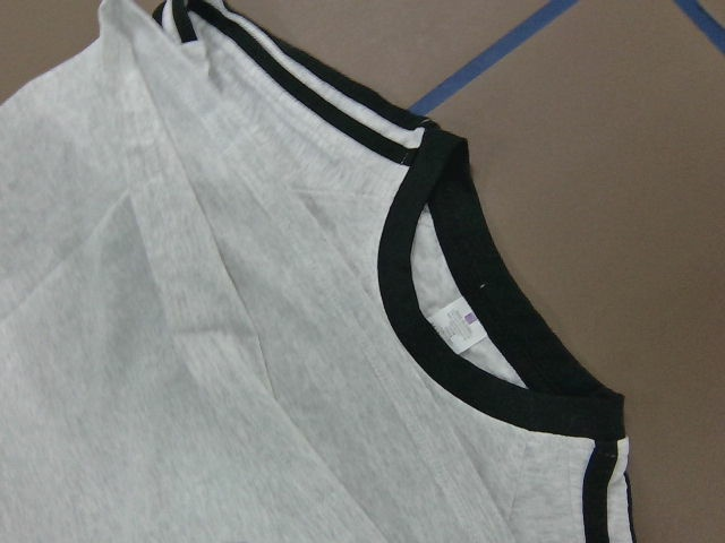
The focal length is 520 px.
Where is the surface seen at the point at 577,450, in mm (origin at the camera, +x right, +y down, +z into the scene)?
(110, 94, 270)

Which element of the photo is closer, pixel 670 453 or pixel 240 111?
pixel 670 453

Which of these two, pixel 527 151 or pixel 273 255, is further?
pixel 273 255

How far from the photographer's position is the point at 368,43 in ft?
1.03

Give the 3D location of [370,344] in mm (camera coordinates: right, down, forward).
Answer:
(4, 43, 299)

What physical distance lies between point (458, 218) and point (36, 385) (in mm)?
290

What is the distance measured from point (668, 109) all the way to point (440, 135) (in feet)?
0.40

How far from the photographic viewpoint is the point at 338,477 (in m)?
0.30

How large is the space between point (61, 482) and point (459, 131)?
1.082ft

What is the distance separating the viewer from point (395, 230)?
30.1 cm

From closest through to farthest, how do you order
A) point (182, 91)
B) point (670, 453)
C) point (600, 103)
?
point (670, 453) → point (600, 103) → point (182, 91)

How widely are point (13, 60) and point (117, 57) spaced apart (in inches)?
3.48

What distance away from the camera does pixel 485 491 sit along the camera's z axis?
27.7 cm

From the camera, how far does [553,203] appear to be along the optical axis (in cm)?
28.6

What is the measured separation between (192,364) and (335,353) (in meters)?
0.09

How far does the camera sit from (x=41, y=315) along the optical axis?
34.5cm

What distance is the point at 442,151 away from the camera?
0.978 ft

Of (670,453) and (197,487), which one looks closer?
(670,453)

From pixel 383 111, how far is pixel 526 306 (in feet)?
0.45

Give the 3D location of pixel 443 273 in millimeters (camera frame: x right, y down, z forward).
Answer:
(45, 2, 294)

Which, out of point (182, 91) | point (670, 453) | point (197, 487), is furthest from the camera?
point (182, 91)

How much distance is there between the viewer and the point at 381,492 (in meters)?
0.29

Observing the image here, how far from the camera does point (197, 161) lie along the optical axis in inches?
13.10
